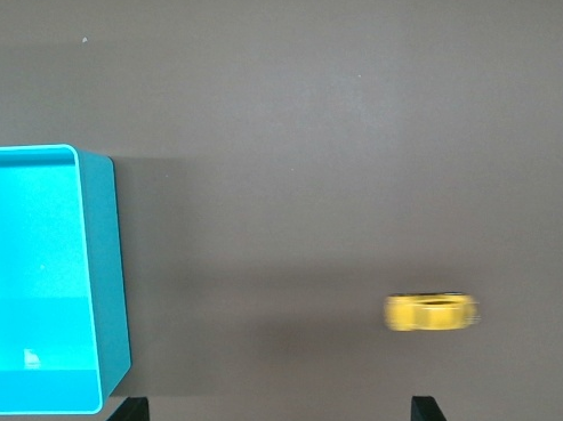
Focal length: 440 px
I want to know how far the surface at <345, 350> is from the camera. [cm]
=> I'd say 59.9 cm.
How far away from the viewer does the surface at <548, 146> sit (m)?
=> Somewhere near 0.549 m.
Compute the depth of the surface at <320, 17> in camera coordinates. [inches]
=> 22.2 in, roughly.
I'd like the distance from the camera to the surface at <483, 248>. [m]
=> It's roughly 0.568 m from the lens.
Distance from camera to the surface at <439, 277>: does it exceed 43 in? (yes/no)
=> No
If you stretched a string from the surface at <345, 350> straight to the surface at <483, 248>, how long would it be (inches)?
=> My estimate is 9.2 in.
